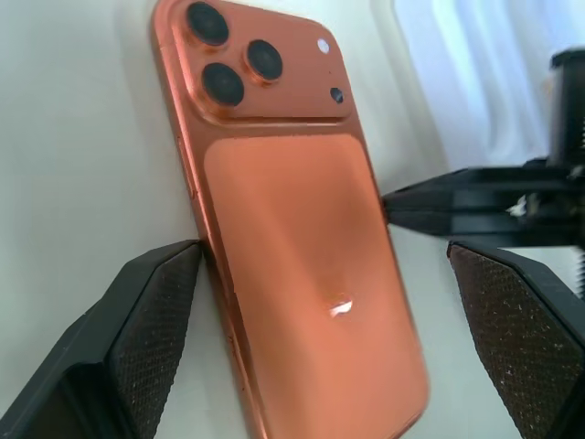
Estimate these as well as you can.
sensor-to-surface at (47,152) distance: 3 in
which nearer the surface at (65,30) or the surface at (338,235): the surface at (65,30)
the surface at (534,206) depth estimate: 5 in
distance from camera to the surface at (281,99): 5 in
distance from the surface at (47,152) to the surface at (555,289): 4 in
